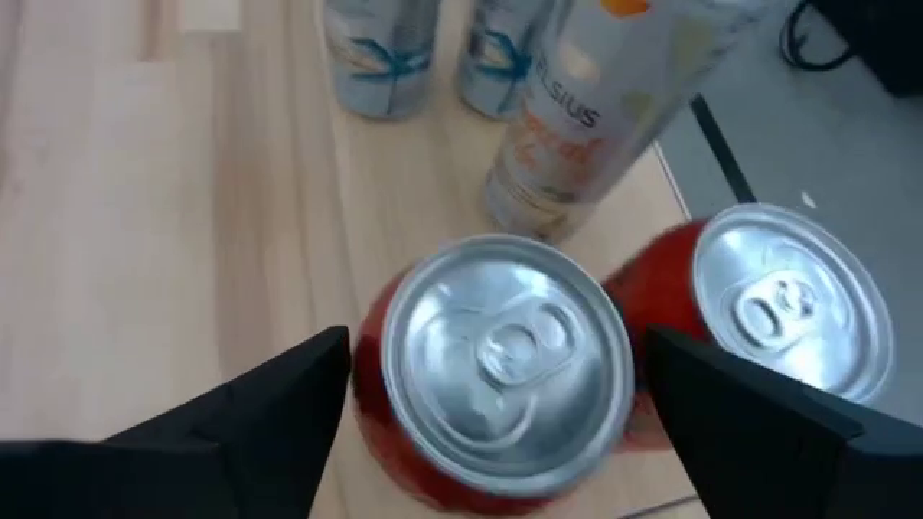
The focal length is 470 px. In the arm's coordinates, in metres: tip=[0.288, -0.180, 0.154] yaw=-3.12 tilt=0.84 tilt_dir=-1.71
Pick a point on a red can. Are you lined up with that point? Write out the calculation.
Red can: pixel (496, 366)
Going straight down, the gripper lands at: (503, 342)
Gap right in the picture ≈ -0.005 m
Gap up in the picture ≈ -0.009 m
Picture right, in the arm's axes = (cos(yaw), sin(yaw)) = (cos(-3.12), sin(-3.12)) = (-1.000, -0.022)
Picture up, in the arm's axes = (-sin(yaw), cos(yaw)) = (0.022, -1.000)
Move = gap right · picture right + gap up · picture up = -0.005 · (-1.000, -0.022) + (-0.009) · (0.022, -1.000) = (0.005, 0.009) m
Goal = tip + move = (0.288, -0.180) + (0.005, 0.009) = (0.293, -0.171) m
Length of the move = √(0.005² + 0.009²) = 0.010 m
Lined up (within 0.02 m)? 0.010 < 0.02, so yes
